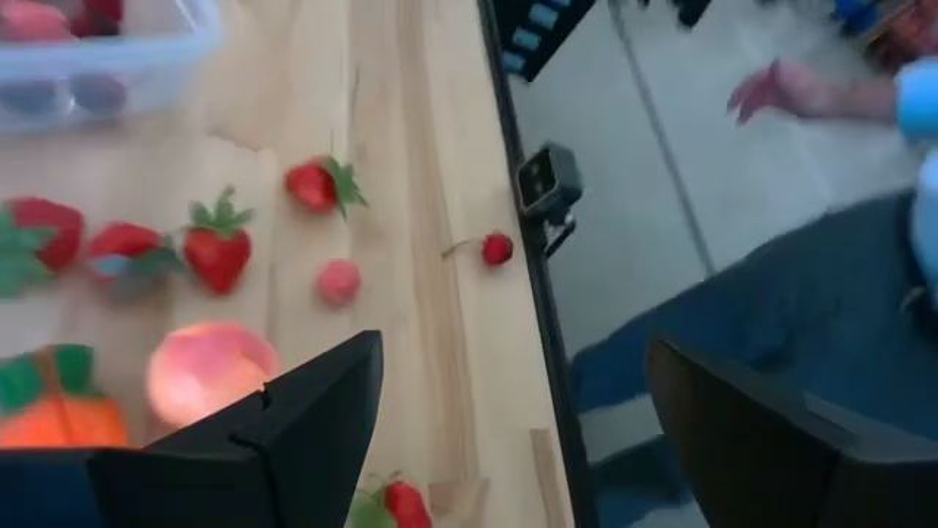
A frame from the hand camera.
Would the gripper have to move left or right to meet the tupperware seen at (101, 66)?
left
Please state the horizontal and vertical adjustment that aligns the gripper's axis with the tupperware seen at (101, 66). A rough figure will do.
left by 19 centimeters / up by 7 centimeters
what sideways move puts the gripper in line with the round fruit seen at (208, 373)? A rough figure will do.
left by 14 centimeters
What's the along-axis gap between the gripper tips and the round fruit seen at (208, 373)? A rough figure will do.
10 centimeters
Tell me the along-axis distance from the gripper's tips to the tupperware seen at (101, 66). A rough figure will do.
15 centimeters
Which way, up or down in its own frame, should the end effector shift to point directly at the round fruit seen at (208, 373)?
down
